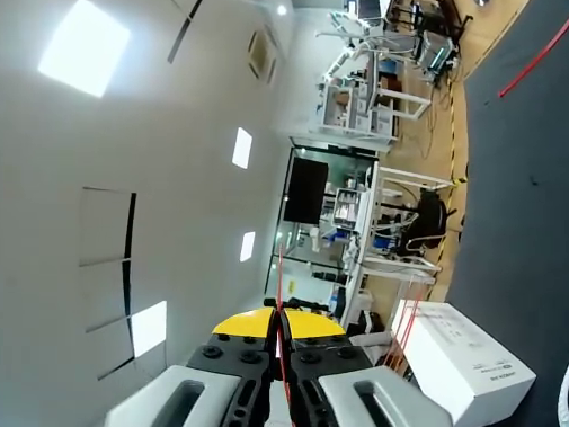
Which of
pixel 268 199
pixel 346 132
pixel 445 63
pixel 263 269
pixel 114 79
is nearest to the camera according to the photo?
pixel 114 79

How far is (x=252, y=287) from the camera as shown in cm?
571.9

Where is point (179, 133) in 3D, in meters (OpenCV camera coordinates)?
(-1.082, -0.822, 2.189)

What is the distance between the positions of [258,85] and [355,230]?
10.138 ft

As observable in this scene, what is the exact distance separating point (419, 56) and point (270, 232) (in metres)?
5.317

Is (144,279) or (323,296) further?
(323,296)

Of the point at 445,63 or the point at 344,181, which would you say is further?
the point at 344,181

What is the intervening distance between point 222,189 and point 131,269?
1861mm

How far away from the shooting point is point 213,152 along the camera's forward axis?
9.641 feet

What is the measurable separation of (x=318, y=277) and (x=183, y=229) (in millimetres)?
3517

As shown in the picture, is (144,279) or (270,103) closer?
(144,279)

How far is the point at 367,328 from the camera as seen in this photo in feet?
8.961

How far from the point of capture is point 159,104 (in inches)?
70.04

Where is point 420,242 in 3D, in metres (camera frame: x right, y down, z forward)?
(0.786, 0.173, 1.204)

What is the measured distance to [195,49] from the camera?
77.52 inches

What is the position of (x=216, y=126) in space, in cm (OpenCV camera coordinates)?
(-87.5, -112.3, 285.3)

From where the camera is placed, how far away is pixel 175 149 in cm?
218.4

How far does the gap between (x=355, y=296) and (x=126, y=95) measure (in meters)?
2.461

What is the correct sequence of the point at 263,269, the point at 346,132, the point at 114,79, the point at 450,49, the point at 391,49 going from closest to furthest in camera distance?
the point at 114,79
the point at 450,49
the point at 391,49
the point at 346,132
the point at 263,269

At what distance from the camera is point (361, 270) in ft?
5.845

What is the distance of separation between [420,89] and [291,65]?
3079 mm

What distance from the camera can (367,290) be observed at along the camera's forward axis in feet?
13.635

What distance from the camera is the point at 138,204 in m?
1.829
